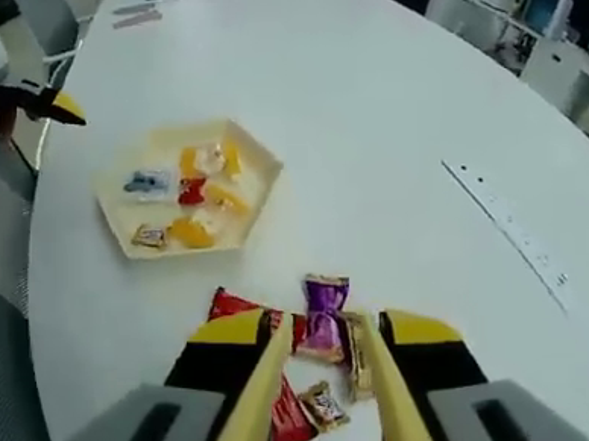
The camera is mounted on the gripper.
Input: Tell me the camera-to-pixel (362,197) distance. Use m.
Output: 0.384
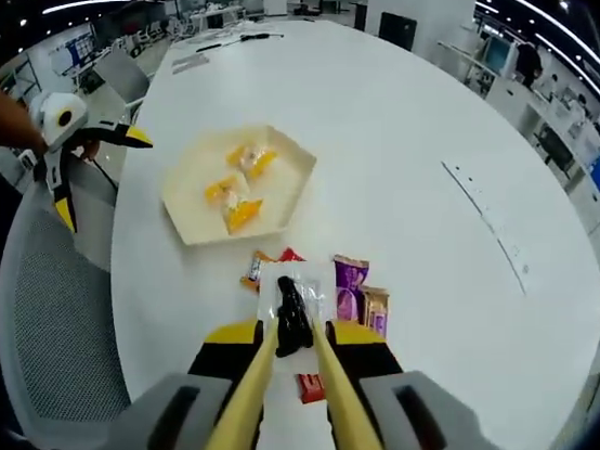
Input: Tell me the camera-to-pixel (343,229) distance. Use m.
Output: 0.283
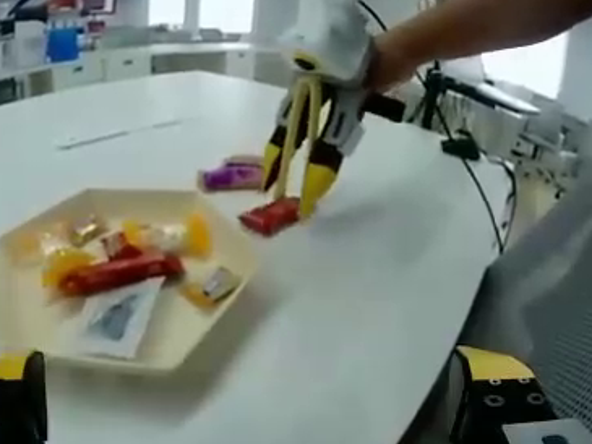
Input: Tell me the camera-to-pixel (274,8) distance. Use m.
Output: 3.776
